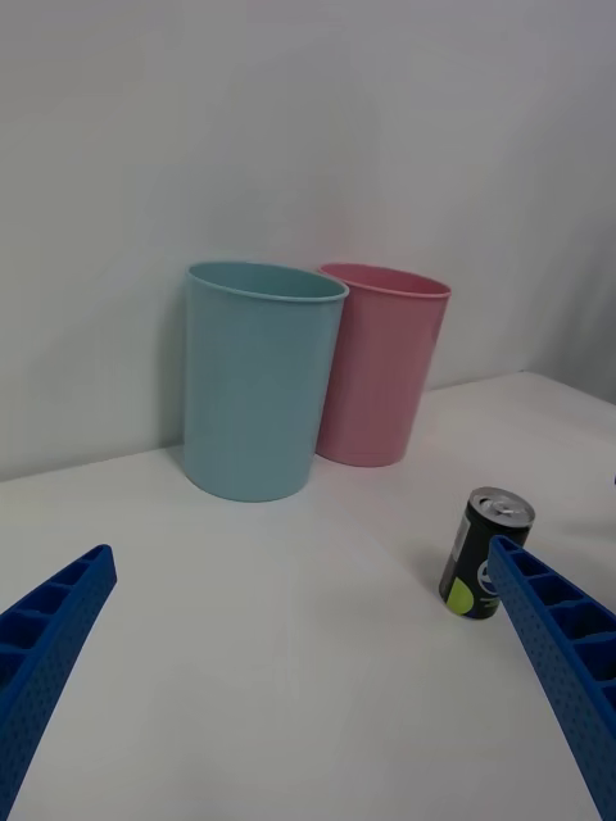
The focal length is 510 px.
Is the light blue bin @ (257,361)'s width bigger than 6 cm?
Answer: yes
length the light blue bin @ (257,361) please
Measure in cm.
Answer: 26.6 cm
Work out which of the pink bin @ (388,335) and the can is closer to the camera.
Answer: the can
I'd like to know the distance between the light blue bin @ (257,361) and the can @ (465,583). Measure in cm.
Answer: 26.0 cm
